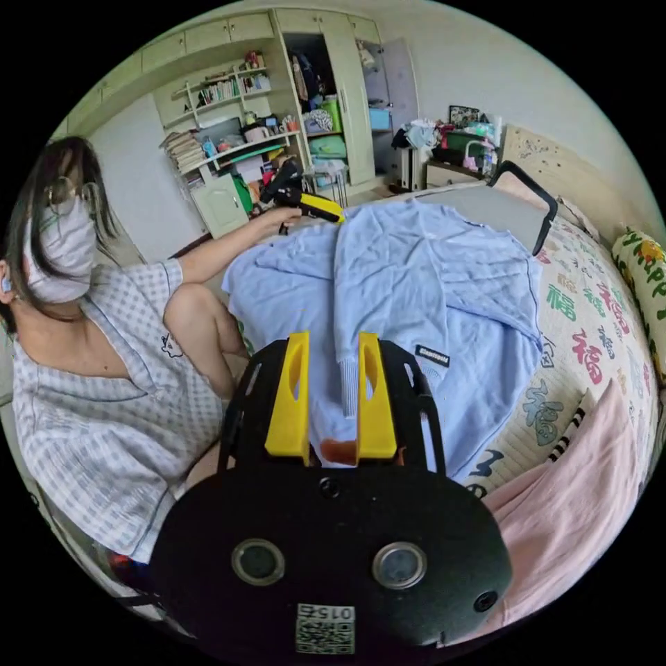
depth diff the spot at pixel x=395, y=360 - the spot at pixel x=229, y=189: -148 cm
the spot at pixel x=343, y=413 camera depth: 23 cm
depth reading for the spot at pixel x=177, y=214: 176 cm
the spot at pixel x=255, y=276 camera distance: 43 cm
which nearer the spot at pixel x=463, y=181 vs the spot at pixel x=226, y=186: The spot at pixel x=463, y=181
